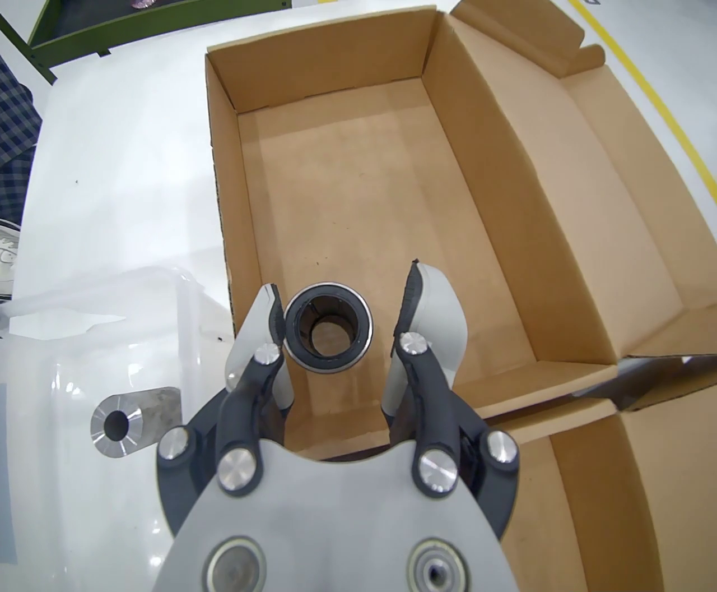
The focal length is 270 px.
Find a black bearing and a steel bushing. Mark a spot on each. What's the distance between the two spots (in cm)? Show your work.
Black bearing: pixel (296, 332), depth ~ 14.7 cm
Steel bushing: pixel (121, 426), depth ~ 15.5 cm
Gap in the image plane ~ 12.7 cm
Depth gap = 15.5 - 14.7 = 0.8 cm
Distance = sqrt(gap in the image plane**2 + depth gap**2) = sqrt(12.7**2 + 0.8**2) = 12.7 cm
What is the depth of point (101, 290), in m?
0.133
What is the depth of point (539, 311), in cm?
19.3
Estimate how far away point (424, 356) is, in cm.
8.6
